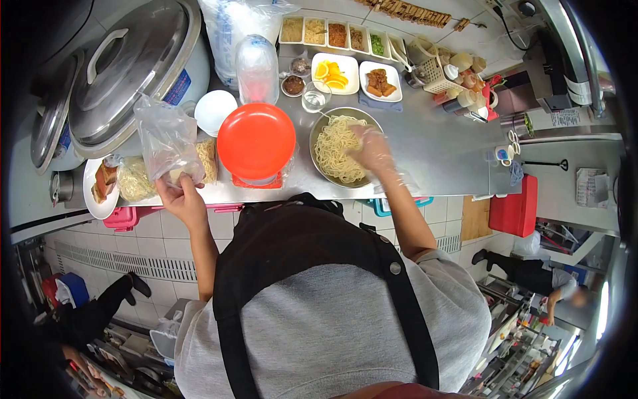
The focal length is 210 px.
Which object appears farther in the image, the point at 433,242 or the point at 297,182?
the point at 297,182

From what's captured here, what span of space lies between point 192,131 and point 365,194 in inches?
23.56

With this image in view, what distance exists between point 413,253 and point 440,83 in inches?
24.04

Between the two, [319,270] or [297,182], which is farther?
[297,182]

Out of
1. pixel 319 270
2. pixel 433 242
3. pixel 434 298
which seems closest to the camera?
pixel 434 298

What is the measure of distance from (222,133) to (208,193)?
0.239 meters

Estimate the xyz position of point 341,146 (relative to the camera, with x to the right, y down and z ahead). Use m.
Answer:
(0.047, -0.140, 0.522)

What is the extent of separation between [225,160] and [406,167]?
57.4cm

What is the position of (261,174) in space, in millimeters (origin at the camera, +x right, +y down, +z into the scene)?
(-127, -52, 407)

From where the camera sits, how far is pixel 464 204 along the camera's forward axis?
1.726 metres

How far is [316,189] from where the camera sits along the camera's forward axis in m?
0.604

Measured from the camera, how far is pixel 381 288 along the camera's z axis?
20.0 centimetres

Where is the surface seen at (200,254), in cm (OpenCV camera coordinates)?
(-21.6, 9.6, 30.4)

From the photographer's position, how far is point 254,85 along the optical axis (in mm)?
322

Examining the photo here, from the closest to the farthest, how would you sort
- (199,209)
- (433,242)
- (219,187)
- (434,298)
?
(434,298) < (199,209) < (433,242) < (219,187)

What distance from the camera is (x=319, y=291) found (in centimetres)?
20.4

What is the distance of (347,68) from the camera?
0.554 meters

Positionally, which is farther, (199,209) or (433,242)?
(433,242)

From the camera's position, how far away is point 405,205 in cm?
38.9

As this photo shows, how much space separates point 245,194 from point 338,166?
0.279 metres

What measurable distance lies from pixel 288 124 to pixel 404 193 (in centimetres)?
27.8

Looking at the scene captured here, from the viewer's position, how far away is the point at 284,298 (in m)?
0.191

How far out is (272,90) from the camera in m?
0.382
